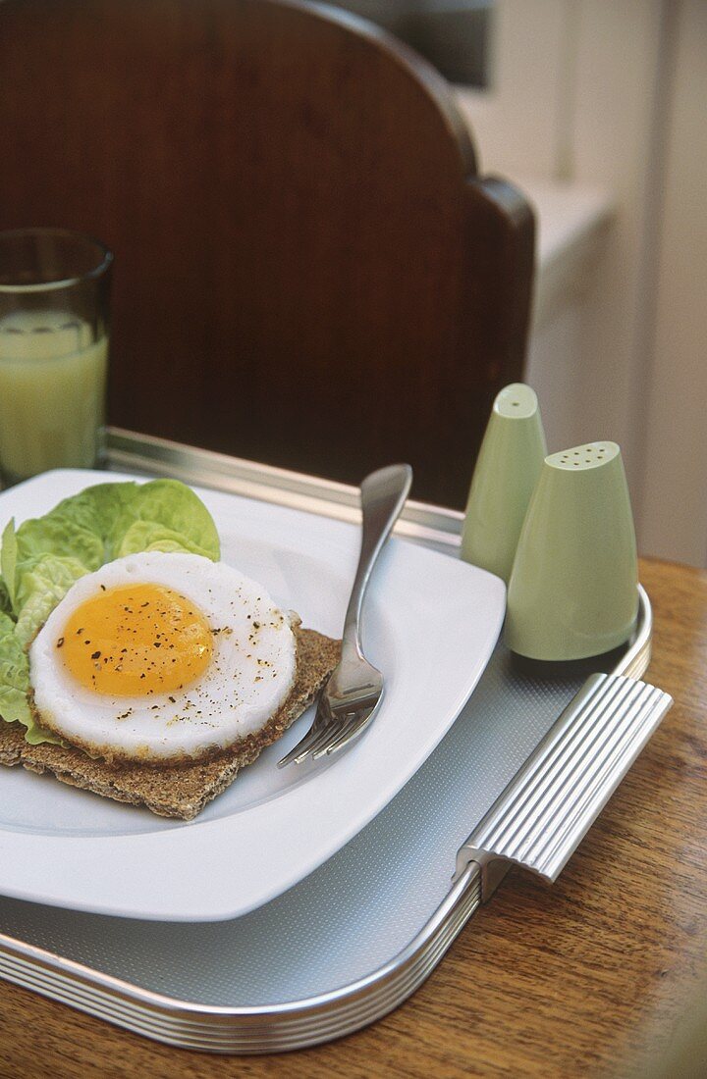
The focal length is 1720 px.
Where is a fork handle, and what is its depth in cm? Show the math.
Pixel: (373, 539)
Endpoints: (344, 659), (393, 465)
Span in pixels = sqrt((393 - 344)**2 + (659 - 465)**2) = 200 px
Physical span ~ 8.7 cm
Depth = focal length * physical span / span in pixels = 1720 * 8.7 / 200 = 74.8 cm
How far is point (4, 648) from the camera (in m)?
0.681
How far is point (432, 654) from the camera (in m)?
0.663
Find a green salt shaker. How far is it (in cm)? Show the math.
Pixel: (575, 559)
Endpoints: (558, 658), (593, 442)
Span in pixels = sqrt((593 - 558)**2 + (658 - 442)**2) = 219 px
Physical span ~ 8.5 cm
Depth = focal length * physical span / span in pixels = 1720 * 8.5 / 219 = 66.8 cm
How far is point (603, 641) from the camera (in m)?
0.685
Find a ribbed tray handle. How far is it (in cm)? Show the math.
Pixel: (566, 780)
Endpoints: (481, 897), (645, 683)
Span in pixels = sqrt((645 - 481)**2 + (897 - 683)**2) = 270 px
Physical span ~ 9.7 cm
Depth = focal length * physical span / span in pixels = 1720 * 9.7 / 270 = 61.8 cm
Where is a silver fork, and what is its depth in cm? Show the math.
Pixel: (353, 668)
Endpoints: (329, 752), (392, 465)
Span in pixels = sqrt((392 - 329)**2 + (752 - 465)**2) = 294 px
Physical span ~ 11.3 cm
Depth = focal length * physical span / span in pixels = 1720 * 11.3 / 294 = 66.1 cm
